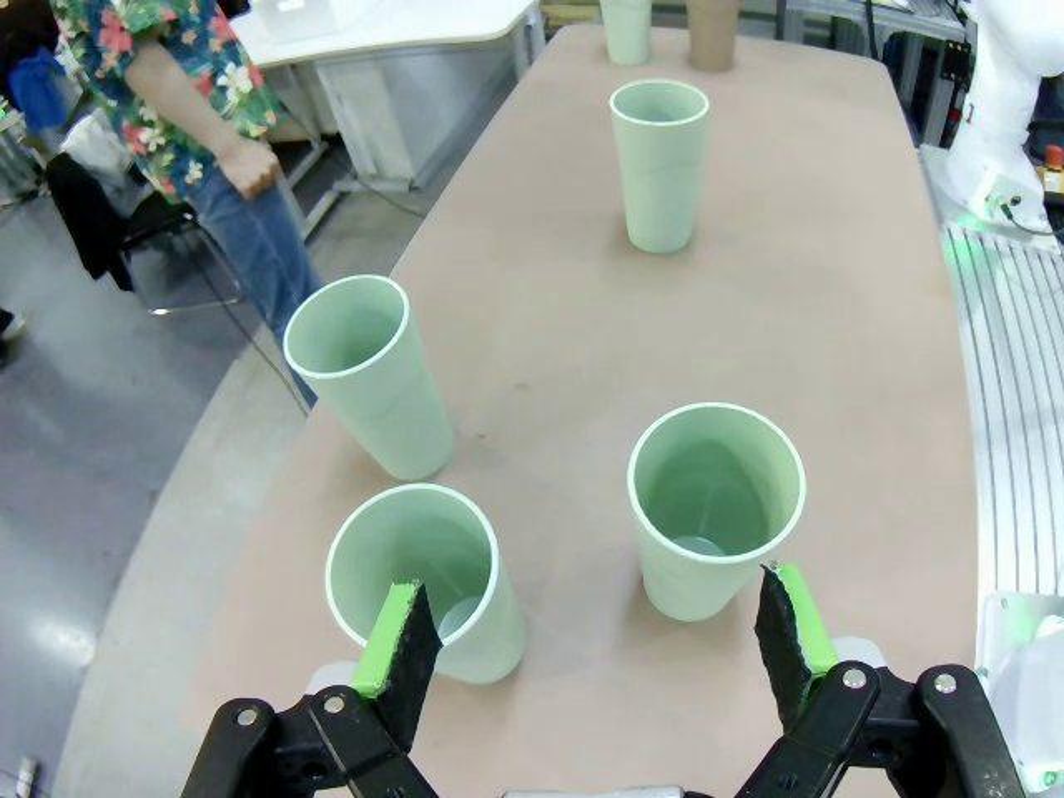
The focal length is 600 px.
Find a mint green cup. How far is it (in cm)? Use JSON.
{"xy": [353, 341], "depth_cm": 43.2}
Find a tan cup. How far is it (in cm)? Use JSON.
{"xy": [715, 59], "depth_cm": 80.0}
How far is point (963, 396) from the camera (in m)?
0.456
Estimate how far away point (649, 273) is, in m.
0.586
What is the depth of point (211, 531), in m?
1.564
